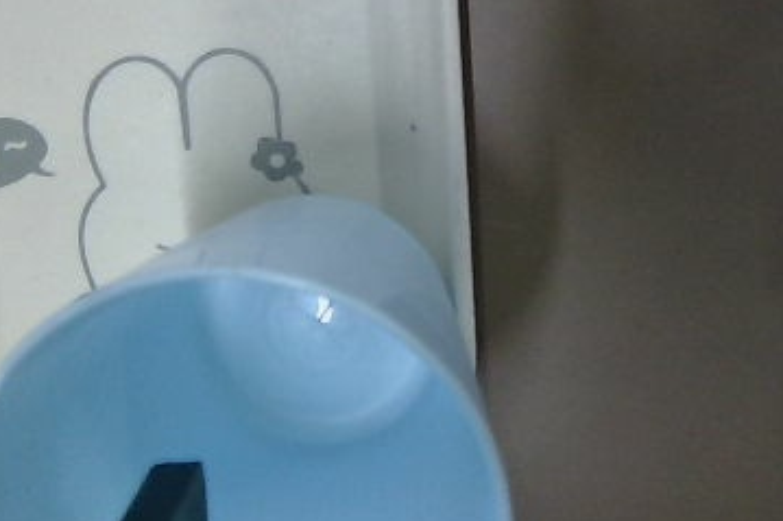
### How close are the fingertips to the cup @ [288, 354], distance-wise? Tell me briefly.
Something like 0.077 m.

